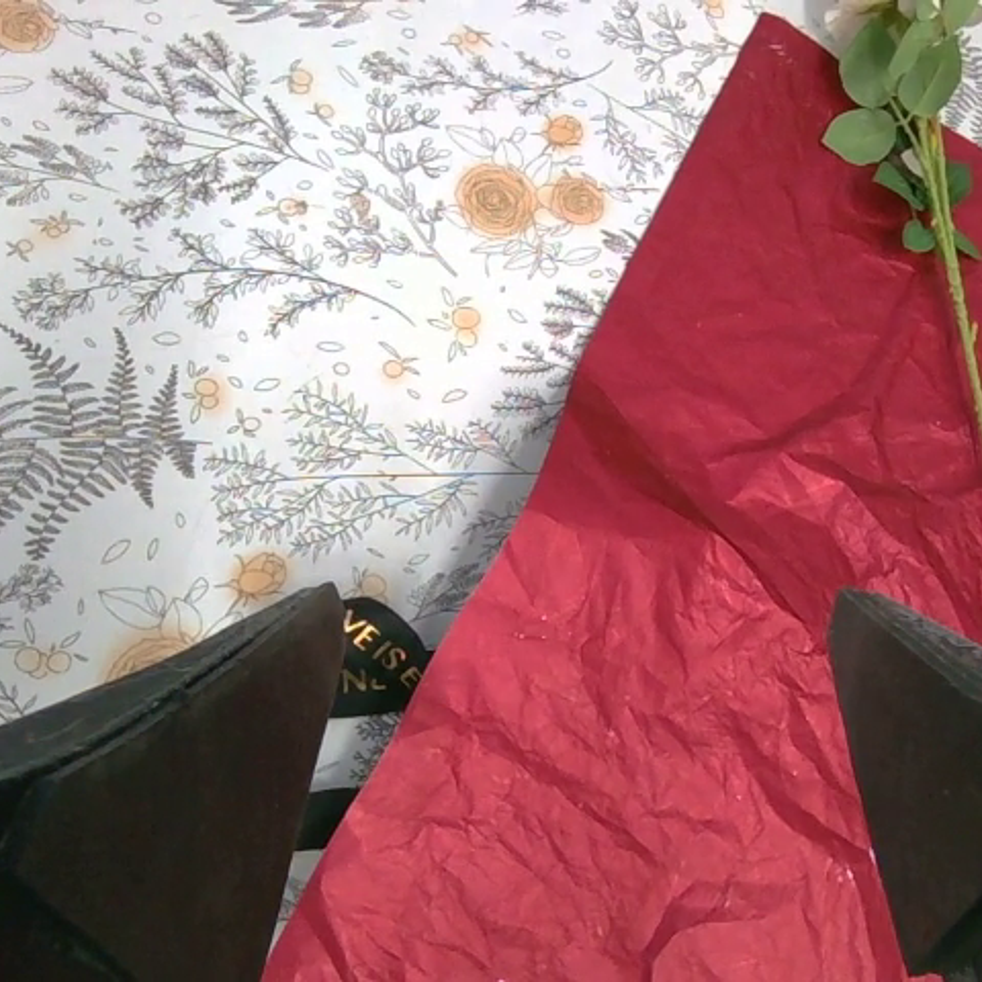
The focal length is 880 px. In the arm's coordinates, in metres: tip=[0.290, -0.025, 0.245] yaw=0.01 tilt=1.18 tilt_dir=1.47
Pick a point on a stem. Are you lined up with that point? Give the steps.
Stem: at (927, 142)
Spot straight below the gripper: (452, 694)
Gap right in the image ~ 0.243 m
Gap up in the image ~ 0.301 m
Image right, in the arm's axes = (cos(yaw), sin(yaw)) = (cos(0.01), sin(0.01)) = (1.000, 0.010)
Image up, in the arm's axes = (-sin(yaw), cos(yaw)) = (-0.010, 1.000)
Move = gap right * image right + gap up * image up = 0.243 * (1.000, 0.010) + 0.301 * (-0.010, 1.000) = (0.240, 0.303) m
New position = tip + move = (0.290, -0.025) + (0.240, 0.303) = (0.530, 0.278) m
Distance to move = sqrt(0.240**2 + 0.303**2) = 0.387 m
Lined up (within 0.02 m)? 0.387 >= 0.02, so no
